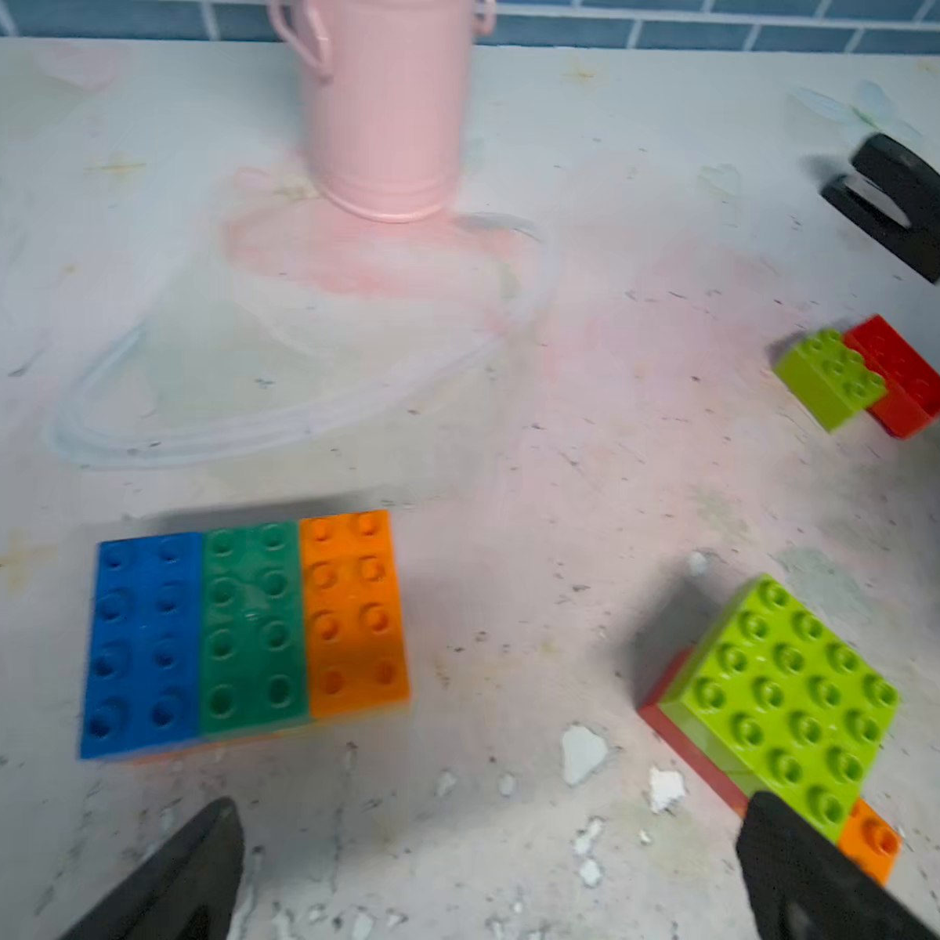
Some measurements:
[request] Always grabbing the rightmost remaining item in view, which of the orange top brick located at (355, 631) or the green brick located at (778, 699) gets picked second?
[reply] The orange top brick.
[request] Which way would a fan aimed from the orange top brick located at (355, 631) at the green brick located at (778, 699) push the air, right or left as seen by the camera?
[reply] Right.
